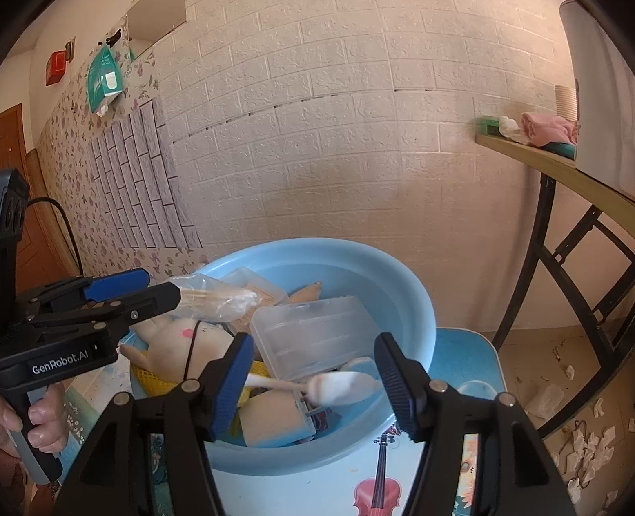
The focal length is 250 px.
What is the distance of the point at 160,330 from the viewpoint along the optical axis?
16.2 cm

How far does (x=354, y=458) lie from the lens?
0.497 feet

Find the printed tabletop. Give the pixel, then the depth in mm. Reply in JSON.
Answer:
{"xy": [460, 351], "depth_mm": 226}

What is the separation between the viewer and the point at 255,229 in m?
0.76

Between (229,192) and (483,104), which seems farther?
(229,192)

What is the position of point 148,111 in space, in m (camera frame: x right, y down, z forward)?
(-0.571, -0.512, 0.605)

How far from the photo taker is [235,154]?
0.64m

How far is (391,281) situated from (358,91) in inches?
19.32

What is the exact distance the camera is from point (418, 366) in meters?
0.08

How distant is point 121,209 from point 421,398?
49.49 inches

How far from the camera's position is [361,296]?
25.3 cm

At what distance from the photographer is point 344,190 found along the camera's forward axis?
629 millimetres

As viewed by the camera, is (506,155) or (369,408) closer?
(369,408)

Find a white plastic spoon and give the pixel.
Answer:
(337, 388)

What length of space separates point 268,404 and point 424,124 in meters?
0.60

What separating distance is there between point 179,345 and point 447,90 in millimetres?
659

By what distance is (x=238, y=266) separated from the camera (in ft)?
0.95

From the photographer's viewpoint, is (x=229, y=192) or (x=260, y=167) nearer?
(x=260, y=167)

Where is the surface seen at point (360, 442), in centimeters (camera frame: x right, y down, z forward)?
(2.0, 8.6, 9.3)
